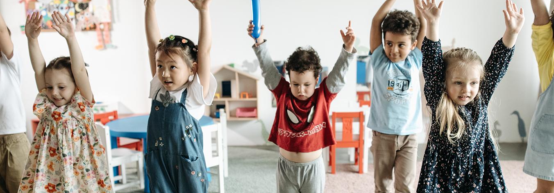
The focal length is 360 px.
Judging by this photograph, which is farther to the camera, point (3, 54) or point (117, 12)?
point (117, 12)

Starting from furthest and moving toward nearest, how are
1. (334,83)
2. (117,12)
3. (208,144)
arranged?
(117,12)
(208,144)
(334,83)

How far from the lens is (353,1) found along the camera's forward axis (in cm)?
321

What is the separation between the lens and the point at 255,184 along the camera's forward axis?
2488mm

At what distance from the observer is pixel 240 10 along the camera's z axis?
3276mm

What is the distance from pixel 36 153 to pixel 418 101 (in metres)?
1.73

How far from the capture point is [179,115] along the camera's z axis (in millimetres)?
1393

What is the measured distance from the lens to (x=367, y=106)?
3.24 meters

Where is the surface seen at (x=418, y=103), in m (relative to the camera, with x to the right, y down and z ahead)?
(0.67, 0.03, 1.71)

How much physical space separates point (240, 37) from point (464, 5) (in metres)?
2.01

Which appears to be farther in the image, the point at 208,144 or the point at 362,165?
the point at 362,165

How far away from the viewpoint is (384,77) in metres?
1.64

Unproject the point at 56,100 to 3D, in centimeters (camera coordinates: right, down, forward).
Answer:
(-93, 2, 151)

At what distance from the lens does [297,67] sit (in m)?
1.46

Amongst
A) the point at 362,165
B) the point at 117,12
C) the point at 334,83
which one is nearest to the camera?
the point at 334,83

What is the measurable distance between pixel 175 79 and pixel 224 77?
6.76 feet

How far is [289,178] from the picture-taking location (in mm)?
1512

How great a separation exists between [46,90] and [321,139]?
1.20 metres

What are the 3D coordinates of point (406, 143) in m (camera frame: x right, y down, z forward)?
(0.60, 0.22, 1.66)

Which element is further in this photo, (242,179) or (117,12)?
(117,12)

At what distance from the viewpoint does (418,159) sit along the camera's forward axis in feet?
9.60

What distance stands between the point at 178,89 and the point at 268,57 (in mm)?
397

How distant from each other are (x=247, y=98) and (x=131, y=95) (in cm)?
111
